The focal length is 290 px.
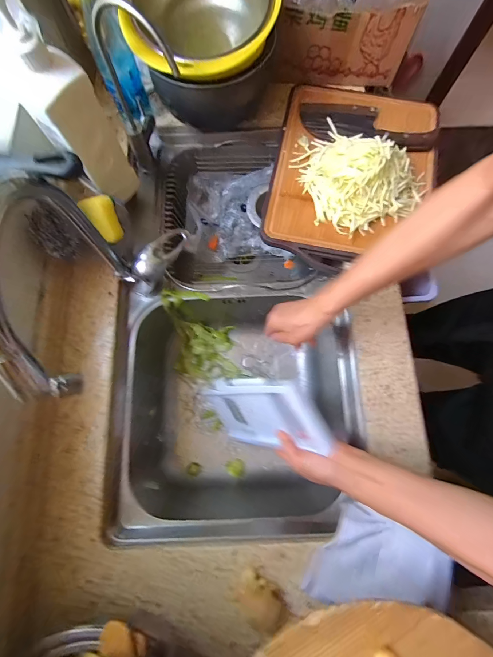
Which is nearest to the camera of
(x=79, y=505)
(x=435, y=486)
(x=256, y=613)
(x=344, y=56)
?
(x=435, y=486)

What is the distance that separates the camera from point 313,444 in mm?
405

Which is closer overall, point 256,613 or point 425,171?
point 256,613

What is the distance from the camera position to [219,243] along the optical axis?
2.202 ft

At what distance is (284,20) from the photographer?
0.507 meters

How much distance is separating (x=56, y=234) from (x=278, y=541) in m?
0.555

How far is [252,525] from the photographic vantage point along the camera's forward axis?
1.457 feet

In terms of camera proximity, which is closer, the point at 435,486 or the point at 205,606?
the point at 435,486

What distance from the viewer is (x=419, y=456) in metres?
0.436

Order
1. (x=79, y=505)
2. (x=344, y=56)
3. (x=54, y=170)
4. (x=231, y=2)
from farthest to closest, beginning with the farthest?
(x=344, y=56)
(x=231, y=2)
(x=79, y=505)
(x=54, y=170)

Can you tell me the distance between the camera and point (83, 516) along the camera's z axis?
16.78 inches

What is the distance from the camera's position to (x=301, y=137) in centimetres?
55.2

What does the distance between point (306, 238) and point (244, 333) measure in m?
0.278

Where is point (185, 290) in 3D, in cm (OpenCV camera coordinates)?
(-11.6, -7.1, 54.1)

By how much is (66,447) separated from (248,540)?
30.9cm

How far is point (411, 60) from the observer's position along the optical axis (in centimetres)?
84.9

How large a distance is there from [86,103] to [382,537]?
2.321 feet

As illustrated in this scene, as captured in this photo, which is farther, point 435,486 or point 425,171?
point 425,171

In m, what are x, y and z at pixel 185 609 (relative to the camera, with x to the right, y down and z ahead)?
(-0.084, 0.386, 0.394)

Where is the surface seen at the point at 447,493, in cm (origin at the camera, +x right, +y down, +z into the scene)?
(22.7, 18.7, 32.4)

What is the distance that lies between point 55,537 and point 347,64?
96.1 cm

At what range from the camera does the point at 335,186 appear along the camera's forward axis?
0.485 metres

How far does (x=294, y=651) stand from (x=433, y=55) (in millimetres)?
1348
